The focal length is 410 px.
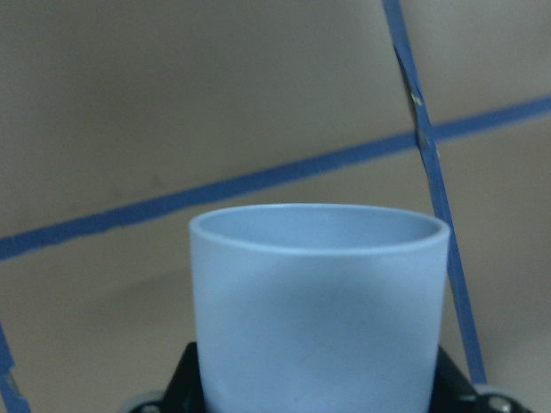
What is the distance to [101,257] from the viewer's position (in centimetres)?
20.2

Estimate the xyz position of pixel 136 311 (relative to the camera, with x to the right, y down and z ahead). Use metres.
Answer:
(-0.069, 0.053, 0.207)

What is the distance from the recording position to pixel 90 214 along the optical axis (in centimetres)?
20.1

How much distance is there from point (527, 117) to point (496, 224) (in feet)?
0.226

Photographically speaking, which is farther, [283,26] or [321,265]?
[283,26]

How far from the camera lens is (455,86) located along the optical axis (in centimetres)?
23.9

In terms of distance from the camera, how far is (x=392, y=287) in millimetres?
135

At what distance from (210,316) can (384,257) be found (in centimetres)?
6.0

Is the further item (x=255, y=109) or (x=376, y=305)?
(x=255, y=109)

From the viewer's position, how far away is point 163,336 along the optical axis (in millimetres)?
210

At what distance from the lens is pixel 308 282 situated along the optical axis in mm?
123

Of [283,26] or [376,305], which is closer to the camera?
[376,305]

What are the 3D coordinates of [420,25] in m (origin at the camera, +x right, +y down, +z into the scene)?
(0.082, -0.103, 0.233)

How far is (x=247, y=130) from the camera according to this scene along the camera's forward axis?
215mm

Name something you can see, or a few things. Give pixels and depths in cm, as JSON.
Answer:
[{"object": "pale blue-white cup", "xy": [320, 304], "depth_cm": 12.4}]

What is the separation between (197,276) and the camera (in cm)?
14.2

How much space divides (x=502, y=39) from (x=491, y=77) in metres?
0.024

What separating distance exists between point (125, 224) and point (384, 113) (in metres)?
0.151
